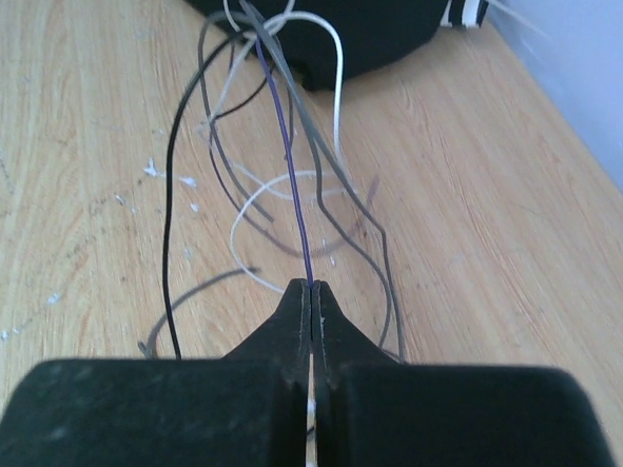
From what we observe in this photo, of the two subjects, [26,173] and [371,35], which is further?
[371,35]

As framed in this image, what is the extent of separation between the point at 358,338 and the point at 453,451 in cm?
6.2

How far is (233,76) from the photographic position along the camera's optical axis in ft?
1.293

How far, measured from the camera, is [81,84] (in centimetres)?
33.7

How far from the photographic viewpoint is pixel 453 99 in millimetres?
482

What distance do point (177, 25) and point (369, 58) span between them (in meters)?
0.191

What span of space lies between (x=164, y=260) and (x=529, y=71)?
592 millimetres

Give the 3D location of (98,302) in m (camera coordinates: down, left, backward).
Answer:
(0.042, 0.130, -0.255)

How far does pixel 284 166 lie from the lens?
35.5 centimetres

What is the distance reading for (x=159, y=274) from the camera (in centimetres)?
27.5

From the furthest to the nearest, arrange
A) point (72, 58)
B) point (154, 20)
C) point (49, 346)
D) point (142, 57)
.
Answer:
point (154, 20)
point (142, 57)
point (72, 58)
point (49, 346)

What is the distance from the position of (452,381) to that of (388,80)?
0.474m

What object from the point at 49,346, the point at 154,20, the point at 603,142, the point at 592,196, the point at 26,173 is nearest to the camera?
the point at 49,346

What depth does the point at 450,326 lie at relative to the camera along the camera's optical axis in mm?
320

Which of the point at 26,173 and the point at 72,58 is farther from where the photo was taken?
the point at 72,58

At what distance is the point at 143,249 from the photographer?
11.04 inches

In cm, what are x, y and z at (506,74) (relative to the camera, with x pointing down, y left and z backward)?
(-21.4, -26.3, -54.9)

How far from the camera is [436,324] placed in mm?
317

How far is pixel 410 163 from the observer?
15.84 inches

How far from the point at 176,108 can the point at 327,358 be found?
32.7 cm

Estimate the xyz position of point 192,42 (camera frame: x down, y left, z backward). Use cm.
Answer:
(-18.4, 11.5, -40.3)

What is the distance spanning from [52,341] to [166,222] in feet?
0.331

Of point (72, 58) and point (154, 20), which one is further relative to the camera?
point (154, 20)
